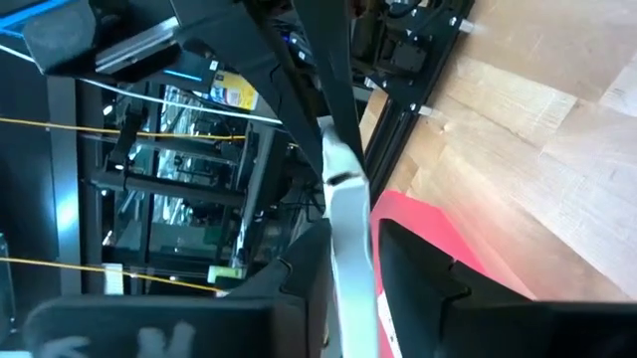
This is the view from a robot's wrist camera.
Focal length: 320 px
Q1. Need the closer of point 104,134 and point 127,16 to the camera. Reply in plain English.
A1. In the comparison between point 104,134 and point 127,16, the closer to the camera is point 127,16.

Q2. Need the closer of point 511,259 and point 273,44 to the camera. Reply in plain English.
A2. In the comparison between point 511,259 and point 273,44, the closer to the camera is point 273,44.

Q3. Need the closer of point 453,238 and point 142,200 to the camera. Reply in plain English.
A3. In the comparison between point 453,238 and point 142,200, the closer to the camera is point 453,238.

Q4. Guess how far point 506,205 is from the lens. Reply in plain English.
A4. The photo places point 506,205 at a depth of 29.3 cm.

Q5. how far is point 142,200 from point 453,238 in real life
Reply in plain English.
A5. A string stretched from point 453,238 to point 142,200 would measure 349.4 cm.

